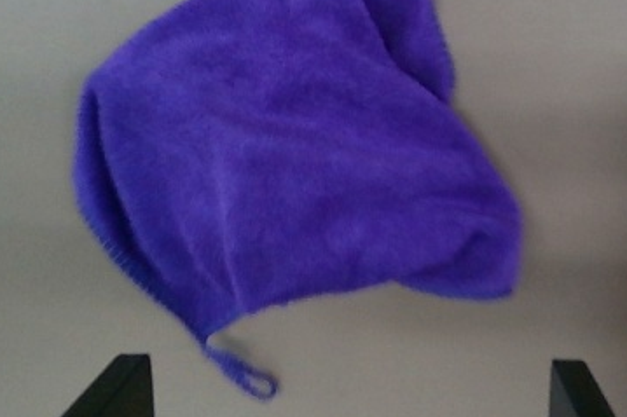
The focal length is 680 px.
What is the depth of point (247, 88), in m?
0.291
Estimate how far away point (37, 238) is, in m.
0.328
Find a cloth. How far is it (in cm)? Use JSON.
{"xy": [276, 154], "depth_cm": 28.5}
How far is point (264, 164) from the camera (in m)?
0.283
